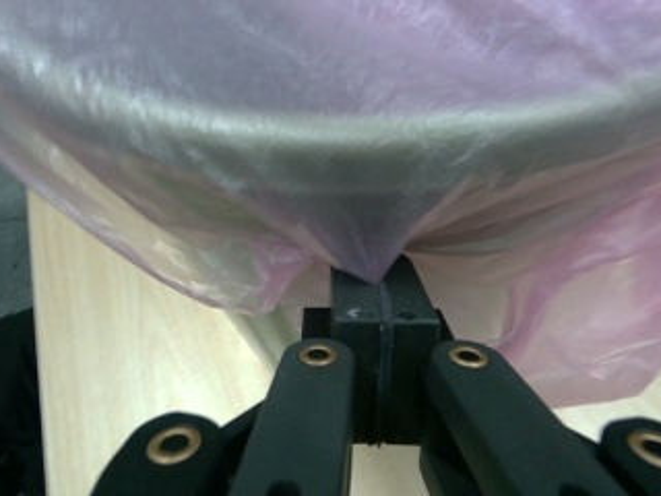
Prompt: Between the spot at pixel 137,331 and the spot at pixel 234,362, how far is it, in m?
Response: Just about 0.067 metres.

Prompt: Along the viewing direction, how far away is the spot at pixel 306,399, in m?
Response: It's roughly 0.061 metres from the lens.

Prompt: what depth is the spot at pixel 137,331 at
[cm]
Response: 27.3 centimetres or so.

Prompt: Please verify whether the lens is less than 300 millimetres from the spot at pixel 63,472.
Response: yes

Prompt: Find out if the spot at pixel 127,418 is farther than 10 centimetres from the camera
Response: yes

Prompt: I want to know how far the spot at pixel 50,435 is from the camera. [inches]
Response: 9.3 inches, roughly.

